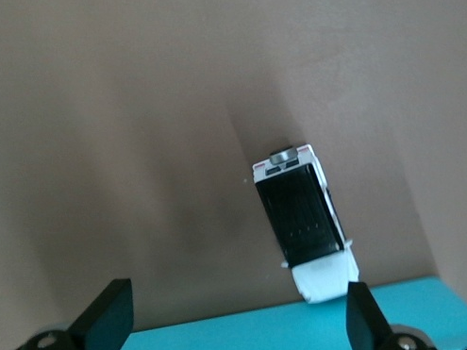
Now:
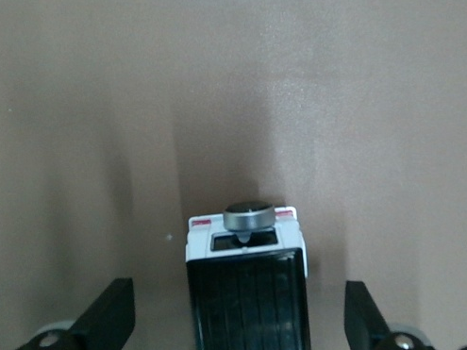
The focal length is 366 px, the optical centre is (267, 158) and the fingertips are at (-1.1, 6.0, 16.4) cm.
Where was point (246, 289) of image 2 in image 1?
[288, 189]
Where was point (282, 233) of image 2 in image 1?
[301, 158]
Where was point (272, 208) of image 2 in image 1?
[294, 147]
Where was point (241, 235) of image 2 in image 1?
[281, 165]
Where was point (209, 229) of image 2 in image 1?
[264, 167]
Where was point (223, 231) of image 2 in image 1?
[271, 166]
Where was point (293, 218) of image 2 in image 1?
[309, 151]
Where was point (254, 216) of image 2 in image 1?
[285, 153]
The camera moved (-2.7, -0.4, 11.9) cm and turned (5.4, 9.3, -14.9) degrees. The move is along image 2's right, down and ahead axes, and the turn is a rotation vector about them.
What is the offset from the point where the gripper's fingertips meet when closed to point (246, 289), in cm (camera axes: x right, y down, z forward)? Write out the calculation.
Match in image 1: (288, 189)
Lens distortion: small
With the camera's turn undone = (288, 189) rotated by (-5.4, -9.3, 14.9) degrees = (216, 221)
Parallax in y = 221 - 289 = -68 px
Pixels from centre = 221 - 158 = 63 px
Depth = (focal length * move down - pixels from centre * move ahead) / parallax = (366 * (-0.4) - 63 * 11.9) / (-68) = (-146.4 - 749.7) / (-68) = -896.1 / (-68) = 13.2 cm
Right of the camera = (x - centre x) * depth / focal length = (246 - 267) * 13.2 / 366 = -0.8 cm
Down from the camera = (y - centre y) * depth / focal length = (289 - 158) * 13.2 / 366 = 4.7 cm
Offset = (right, down, depth) - fingertips = (-0.8, 4.7, 13.2) - (-1.1, 6.0, 16.4) = (0.3, -1.3, -3.2) cm
Would closing now pinch that exact spot? maybe
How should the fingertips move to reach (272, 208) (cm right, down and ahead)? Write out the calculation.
Match in image 1: (294, 147)
Lens distortion: small
With the camera's turn undone = (294, 147) rotated by (-5.4, -9.3, 14.9) degrees = (233, 181)
Parallax in x = 233 - 272 = -39 px
Pixels from centre = 233 - 267 = -34 px
Depth = (focal length * move right - pixels from centre * move ahead) / parallax = (366 * (-2.7) - (-34) * 11.9) / (-39) = (-988.2 - (-404.6)) / (-39) = -583.6 / (-39) = 15.0 cm
Right of the camera = (x - centre x) * depth / focal length = (272 - 267) * 15.0 / 366 = 0.2 cm
Down from the camera = (y - centre y) * depth / focal length = (208 - 158) * 15.0 / 366 = 2.0 cm
Offset = (right, down, depth) - fingertips = (0.2, 2.0, 15.0) - (-1.1, 6.0, 16.4) = (1.3, -4.0, -1.4) cm
Would closing now pinch that exact spot? no
